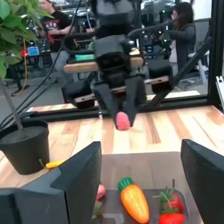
> I need to know which is nearer the camera, the orange carrot at (133, 200) or the point at (215, 135). Answer in a sentence.
In this photo, of the orange carrot at (133, 200) and the point at (215, 135), the one closer to the camera is the orange carrot at (133, 200).
> I need to know which is nearer the camera, the point at (220, 73) or the point at (181, 170). Answer in a sentence.
In this photo, of the point at (220, 73) and the point at (181, 170), the one closer to the camera is the point at (181, 170).
> I need to know which is nearer the camera, the point at (55, 162) or the point at (64, 112). Answer in a sentence.
In this photo, of the point at (55, 162) and the point at (64, 112), the one closer to the camera is the point at (55, 162).
> I need to know which is nearer the camera, the point at (104, 193) or the point at (40, 54). Answer in a sentence.
In this photo, of the point at (104, 193) and the point at (40, 54), the one closer to the camera is the point at (104, 193).
> Distance from the orange carrot at (133, 200) to the point at (40, 54) in inches? Round it. Answer in a sentence.
The distance of the point at (40, 54) from the orange carrot at (133, 200) is about 194 inches.
> How far is the point at (64, 112) from the point at (104, 193) in inches? Round it. Answer in a sentence.
The point at (64, 112) and the point at (104, 193) sit about 20 inches from each other.
> Tell me how far it is between the point at (220, 73) and the point at (55, 162). [inches] Round it. Answer in a sentence.
The segment joining the point at (220, 73) and the point at (55, 162) has a length of 25 inches.
> Any idea how far the point at (215, 135) is from the point at (181, 170) in inches? Round it. Answer in a sentence.
Going straight from the point at (215, 135) to the point at (181, 170) covers 10 inches.
